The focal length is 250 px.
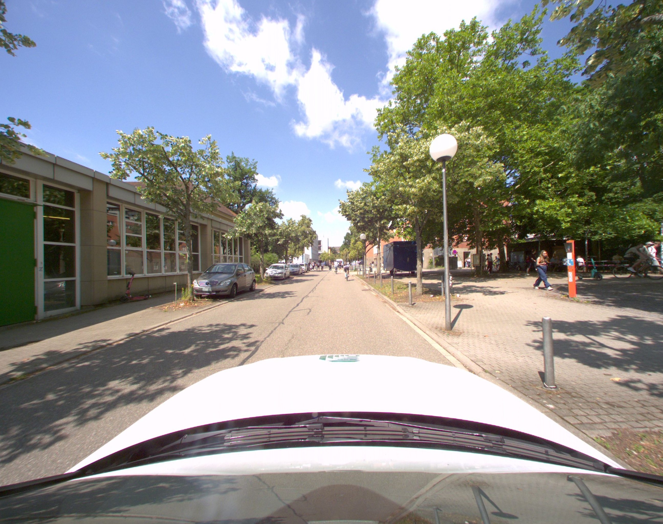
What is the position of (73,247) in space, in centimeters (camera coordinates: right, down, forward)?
(-931, -45, 879)

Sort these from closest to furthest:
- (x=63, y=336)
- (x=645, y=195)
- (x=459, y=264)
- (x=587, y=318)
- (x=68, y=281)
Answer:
(x=587, y=318) < (x=63, y=336) < (x=68, y=281) < (x=645, y=195) < (x=459, y=264)

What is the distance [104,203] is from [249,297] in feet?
20.8

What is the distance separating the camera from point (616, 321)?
197 inches

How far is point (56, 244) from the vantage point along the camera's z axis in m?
8.02

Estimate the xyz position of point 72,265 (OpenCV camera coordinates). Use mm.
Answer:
(-9146, 157, 8600)

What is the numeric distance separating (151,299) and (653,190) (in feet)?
104

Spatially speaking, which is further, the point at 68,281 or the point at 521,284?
the point at 521,284

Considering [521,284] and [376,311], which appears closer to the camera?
[376,311]

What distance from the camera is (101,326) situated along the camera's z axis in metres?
6.36

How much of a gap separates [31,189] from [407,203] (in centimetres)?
1238

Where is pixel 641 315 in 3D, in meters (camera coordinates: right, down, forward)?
(6.60, 1.18, 5.36)

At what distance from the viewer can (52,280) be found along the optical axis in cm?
790

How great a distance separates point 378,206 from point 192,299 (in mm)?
11846

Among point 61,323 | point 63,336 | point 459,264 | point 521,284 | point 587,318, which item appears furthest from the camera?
point 459,264

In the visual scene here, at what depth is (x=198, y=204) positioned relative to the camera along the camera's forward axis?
10532 mm

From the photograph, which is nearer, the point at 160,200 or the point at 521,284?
the point at 160,200

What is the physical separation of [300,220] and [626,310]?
39421 mm

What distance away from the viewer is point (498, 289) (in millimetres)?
10199

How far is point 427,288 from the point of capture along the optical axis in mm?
11897

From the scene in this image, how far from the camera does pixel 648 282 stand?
421 inches

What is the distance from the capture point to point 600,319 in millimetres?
5214

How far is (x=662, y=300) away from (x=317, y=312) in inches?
377
